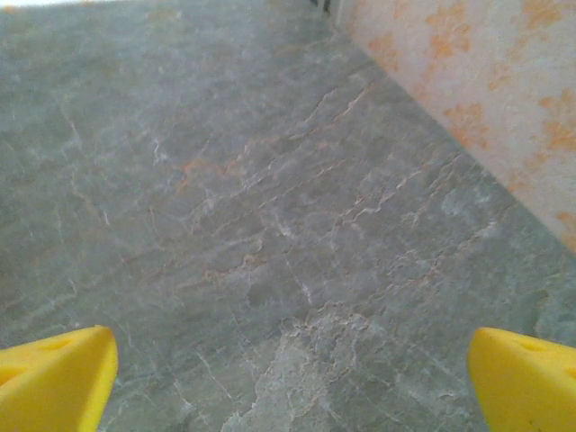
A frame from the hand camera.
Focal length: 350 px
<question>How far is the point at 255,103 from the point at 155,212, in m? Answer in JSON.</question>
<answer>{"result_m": 0.127}</answer>
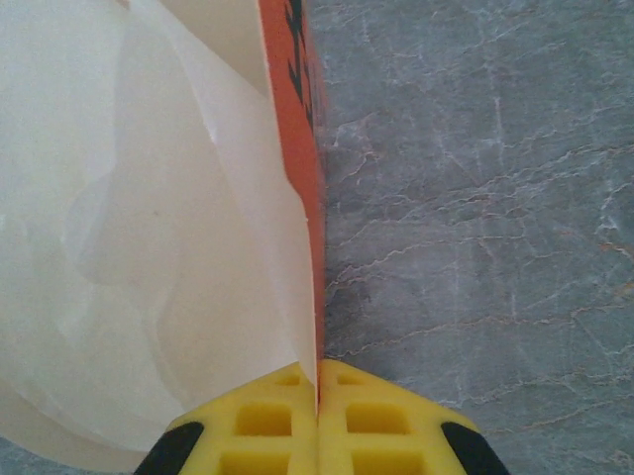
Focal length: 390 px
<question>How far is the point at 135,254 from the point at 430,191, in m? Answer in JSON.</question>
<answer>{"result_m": 0.136}</answer>
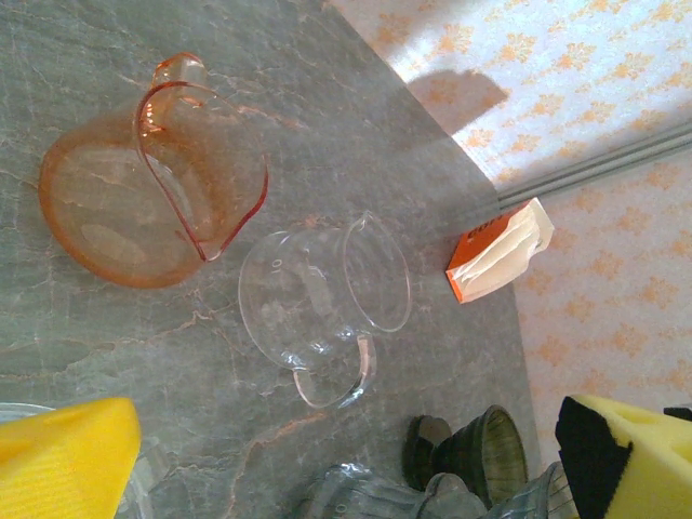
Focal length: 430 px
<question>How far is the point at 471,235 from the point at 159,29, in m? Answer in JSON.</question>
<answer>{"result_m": 0.501}</answer>
